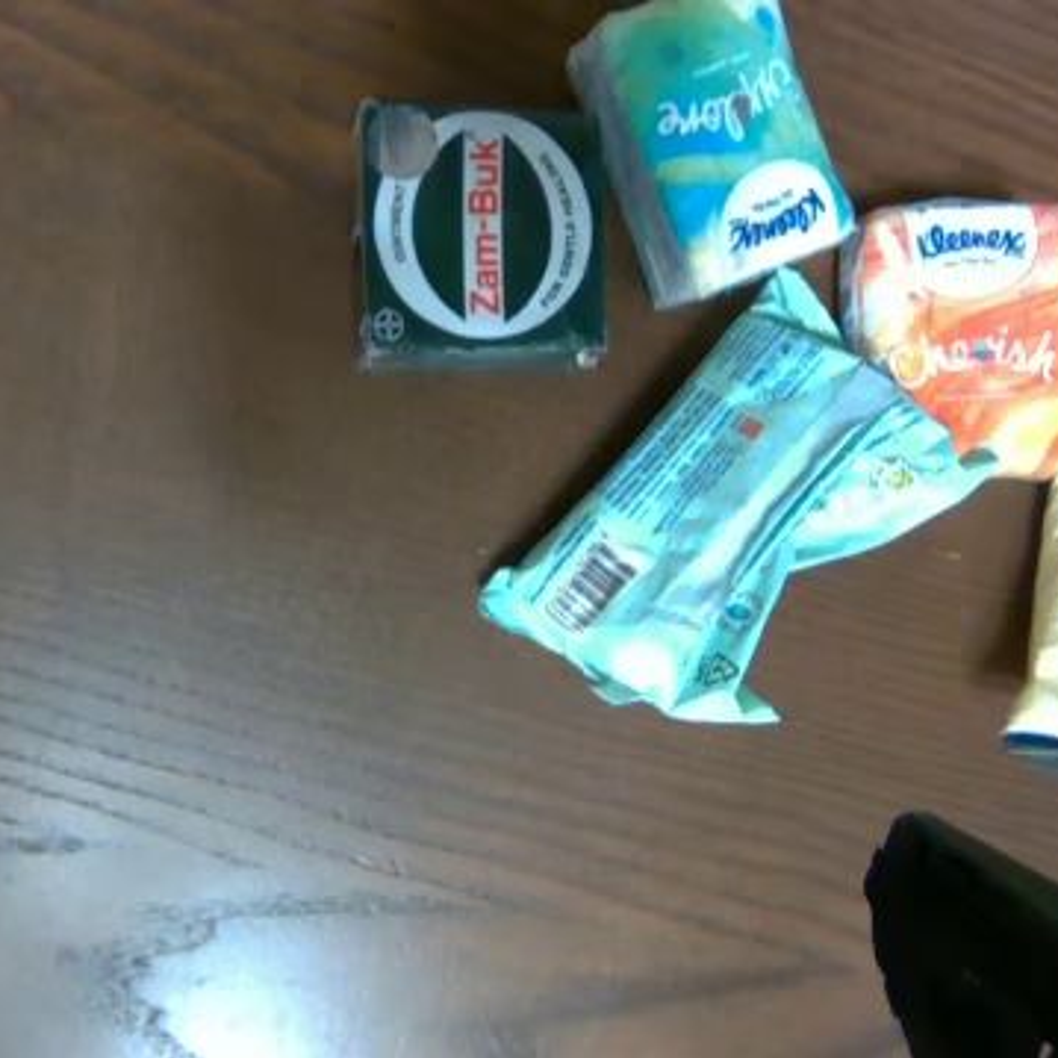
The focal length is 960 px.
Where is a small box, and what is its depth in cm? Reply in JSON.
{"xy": [484, 178], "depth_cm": 23.8}
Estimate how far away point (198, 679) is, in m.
0.256
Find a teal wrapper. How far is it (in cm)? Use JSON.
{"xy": [791, 467], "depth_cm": 24.1}
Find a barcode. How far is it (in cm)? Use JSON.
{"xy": [608, 573], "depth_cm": 24.4}
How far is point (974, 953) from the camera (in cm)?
7.7
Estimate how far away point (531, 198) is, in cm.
24.0
